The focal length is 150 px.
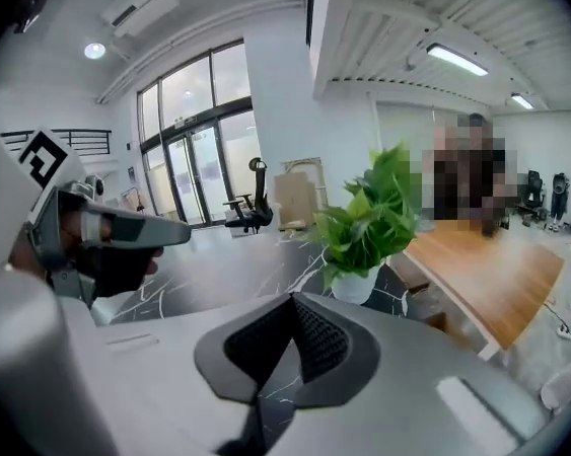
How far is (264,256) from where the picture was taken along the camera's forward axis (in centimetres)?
52.1

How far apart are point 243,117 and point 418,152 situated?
13.090 feet

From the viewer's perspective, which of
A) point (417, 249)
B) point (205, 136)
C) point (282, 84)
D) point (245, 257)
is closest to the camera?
point (245, 257)

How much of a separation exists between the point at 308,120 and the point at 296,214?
1.868 metres

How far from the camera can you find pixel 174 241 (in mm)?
136

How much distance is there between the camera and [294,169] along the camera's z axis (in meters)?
2.854

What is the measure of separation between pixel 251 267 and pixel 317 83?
9.664ft

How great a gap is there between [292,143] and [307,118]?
591 mm

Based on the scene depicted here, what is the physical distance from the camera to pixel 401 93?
6.817ft

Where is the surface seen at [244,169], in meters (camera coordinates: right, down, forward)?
(-0.935, -1.320, 3.311)

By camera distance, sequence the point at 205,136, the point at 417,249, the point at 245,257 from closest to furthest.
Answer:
1. the point at 245,257
2. the point at 417,249
3. the point at 205,136

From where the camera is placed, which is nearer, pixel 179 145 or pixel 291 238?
pixel 291 238

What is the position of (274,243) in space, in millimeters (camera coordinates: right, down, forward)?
(-45, 63, 611)

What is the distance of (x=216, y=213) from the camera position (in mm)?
3725

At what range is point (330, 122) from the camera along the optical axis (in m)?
2.522

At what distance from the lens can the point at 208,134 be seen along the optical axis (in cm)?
308.6

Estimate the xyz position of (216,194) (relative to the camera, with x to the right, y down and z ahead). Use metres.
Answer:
(-1.696, -0.818, 3.558)

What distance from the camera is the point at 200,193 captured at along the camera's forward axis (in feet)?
11.686

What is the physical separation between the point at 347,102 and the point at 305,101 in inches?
32.88

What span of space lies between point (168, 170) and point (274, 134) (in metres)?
2.937

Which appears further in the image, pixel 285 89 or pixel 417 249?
pixel 285 89

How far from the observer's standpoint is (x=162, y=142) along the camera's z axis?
312.0 cm
